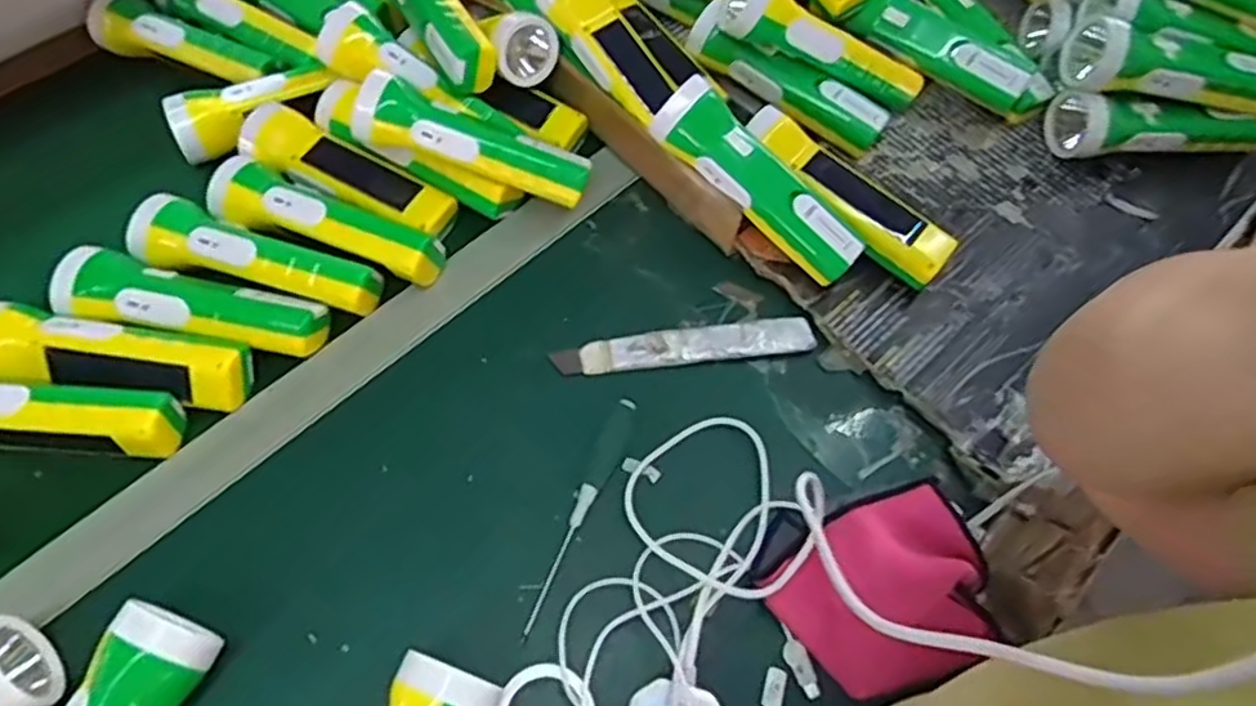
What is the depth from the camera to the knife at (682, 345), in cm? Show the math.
Edges: (551, 362), (814, 333)
Actual size across the view ≈ 18.0 cm
Size in the image = √((814 - 551)² + (362 - 333)²) = 265 px
Focal length ≈ 780 px
Depth = focal length × actual size / size in the image = 780 × 18.0 / 265 = 53.0 cm
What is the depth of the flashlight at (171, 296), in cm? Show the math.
Edges: (52, 274), (329, 326)
Actual size across the view ≈ 18.7 cm
Size in the image = √((329 - 52)² + (326 - 274)²) = 282 px
Depth = focal length × actual size / size in the image = 780 × 18.7 / 282 = 51.7 cm
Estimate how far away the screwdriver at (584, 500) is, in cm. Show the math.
Edges: (632, 400), (522, 639)
Actual size across the view ≈ 15.8 cm
Size in the image = √((632 - 522)² + (639 - 400)²) = 263 px
Depth = focal length × actual size / size in the image = 780 × 15.8 / 263 = 46.9 cm
